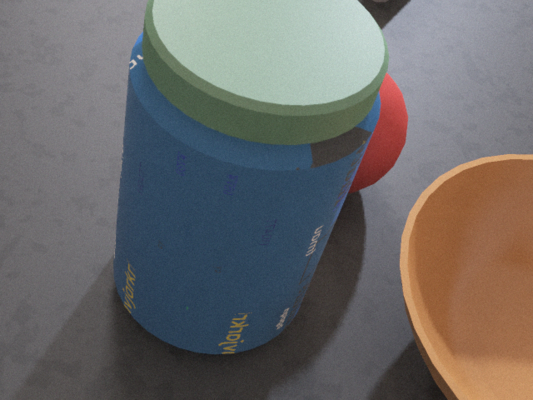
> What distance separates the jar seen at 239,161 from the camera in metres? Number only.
0.210
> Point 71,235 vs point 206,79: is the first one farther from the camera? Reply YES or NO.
YES
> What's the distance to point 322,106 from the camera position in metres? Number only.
0.203
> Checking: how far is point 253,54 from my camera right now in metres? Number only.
0.211
